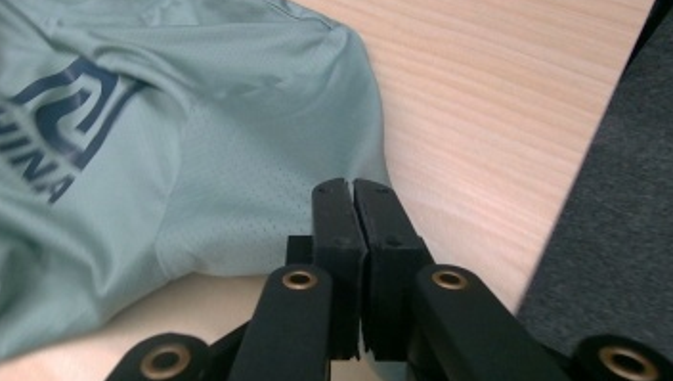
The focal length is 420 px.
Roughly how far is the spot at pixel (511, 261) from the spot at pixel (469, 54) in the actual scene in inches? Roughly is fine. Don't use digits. Five inches
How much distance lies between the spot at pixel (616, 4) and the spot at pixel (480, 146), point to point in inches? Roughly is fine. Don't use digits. Five inches
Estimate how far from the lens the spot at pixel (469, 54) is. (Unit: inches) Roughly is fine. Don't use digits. Nine inches
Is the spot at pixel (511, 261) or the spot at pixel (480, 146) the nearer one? The spot at pixel (511, 261)
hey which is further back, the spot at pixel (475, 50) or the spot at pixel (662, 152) The spot at pixel (662, 152)
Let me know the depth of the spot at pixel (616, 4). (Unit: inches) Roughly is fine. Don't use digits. Ten inches
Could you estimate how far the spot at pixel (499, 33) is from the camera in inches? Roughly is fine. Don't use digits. Ten inches
